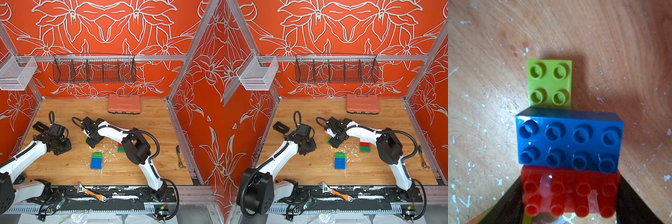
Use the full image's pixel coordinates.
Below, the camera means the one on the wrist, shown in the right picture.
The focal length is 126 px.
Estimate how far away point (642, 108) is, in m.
0.113
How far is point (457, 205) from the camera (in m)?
0.145
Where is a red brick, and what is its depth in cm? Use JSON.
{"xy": [569, 193], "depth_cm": 8.0}
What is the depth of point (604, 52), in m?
0.104
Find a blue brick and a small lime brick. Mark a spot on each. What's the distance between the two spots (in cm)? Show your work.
Blue brick: pixel (569, 140), depth ≈ 7.5 cm
Small lime brick: pixel (549, 83), depth ≈ 8.8 cm
Offset in the image plane ≈ 3.7 cm
Depth offset = 8.8 - 7.5 = 1.3 cm
Total distance = √(offset in the image plane² + depth offset²) = √(3.7² + 1.3²) = 3.9 cm
